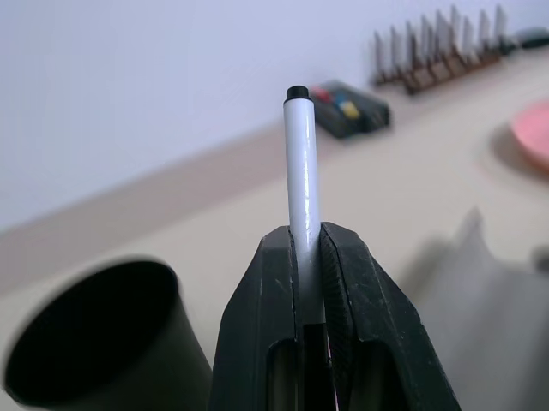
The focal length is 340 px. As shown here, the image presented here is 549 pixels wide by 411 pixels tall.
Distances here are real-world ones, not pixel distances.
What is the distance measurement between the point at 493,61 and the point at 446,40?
10.3 cm

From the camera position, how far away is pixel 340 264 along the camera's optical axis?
2.84 inches

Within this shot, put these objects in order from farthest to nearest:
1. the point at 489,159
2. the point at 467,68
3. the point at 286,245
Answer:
the point at 467,68
the point at 489,159
the point at 286,245

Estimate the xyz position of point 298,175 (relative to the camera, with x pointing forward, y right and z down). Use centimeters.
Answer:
(9.9, 0.7, -1.0)

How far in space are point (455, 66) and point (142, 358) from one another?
774 millimetres

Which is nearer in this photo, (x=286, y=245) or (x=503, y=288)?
(x=286, y=245)

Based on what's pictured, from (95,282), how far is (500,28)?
0.94 m

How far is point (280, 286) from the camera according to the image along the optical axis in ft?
0.22

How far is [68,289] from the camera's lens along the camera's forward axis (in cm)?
19.2

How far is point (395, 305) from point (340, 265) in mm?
13

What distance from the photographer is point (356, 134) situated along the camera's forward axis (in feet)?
1.74

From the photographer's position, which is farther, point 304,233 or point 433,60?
point 433,60

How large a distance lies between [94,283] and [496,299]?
282 millimetres

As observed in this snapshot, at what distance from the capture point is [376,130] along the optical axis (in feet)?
1.70

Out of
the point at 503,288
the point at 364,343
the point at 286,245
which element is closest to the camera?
the point at 364,343

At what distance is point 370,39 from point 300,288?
2.254 ft

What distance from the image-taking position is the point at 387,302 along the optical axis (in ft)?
0.21

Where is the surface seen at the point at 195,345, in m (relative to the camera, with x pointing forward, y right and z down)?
(0.202, -0.048, 0.083)

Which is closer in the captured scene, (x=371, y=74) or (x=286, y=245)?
(x=286, y=245)

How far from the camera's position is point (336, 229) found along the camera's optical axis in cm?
8.8

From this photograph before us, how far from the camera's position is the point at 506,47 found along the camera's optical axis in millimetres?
701

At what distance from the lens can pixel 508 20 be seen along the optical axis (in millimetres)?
752

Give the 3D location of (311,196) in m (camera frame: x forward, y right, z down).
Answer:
(0.097, 0.011, -0.003)
